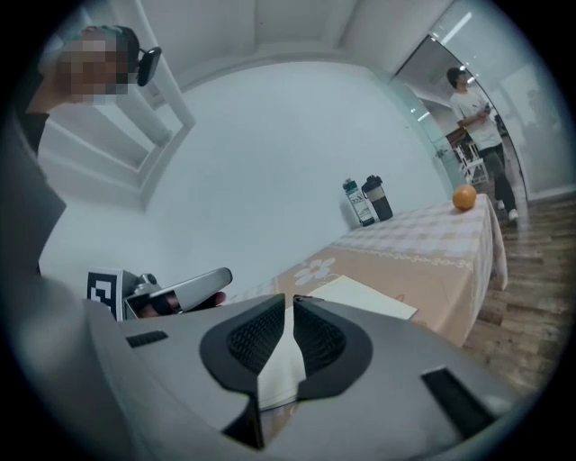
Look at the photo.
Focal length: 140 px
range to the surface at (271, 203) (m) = 0.697
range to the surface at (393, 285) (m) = 0.206
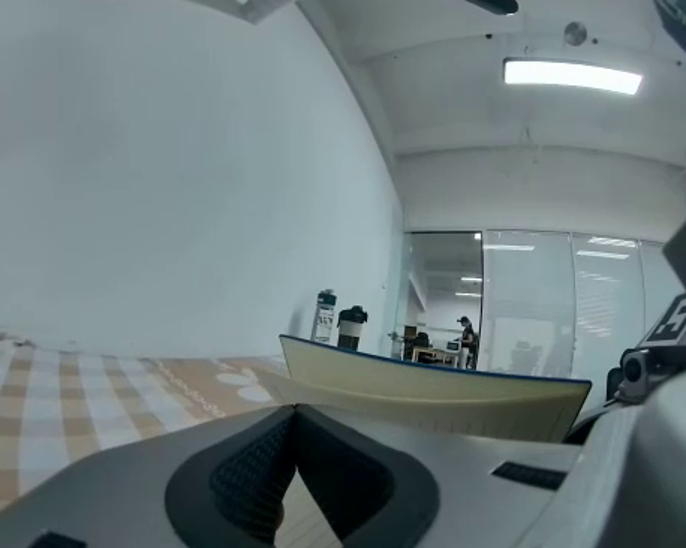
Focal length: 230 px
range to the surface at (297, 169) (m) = 0.802
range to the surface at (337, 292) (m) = 1.155
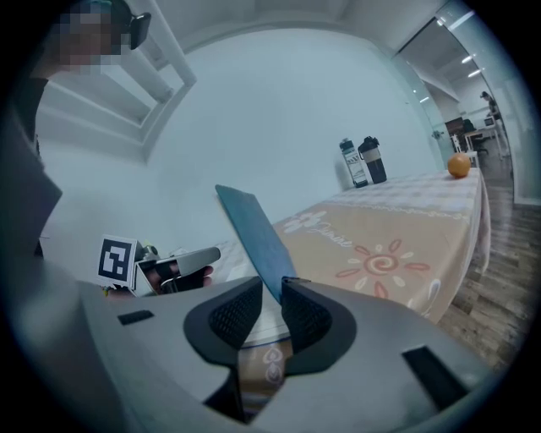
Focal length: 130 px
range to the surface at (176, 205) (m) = 0.636
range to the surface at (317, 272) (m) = 0.180
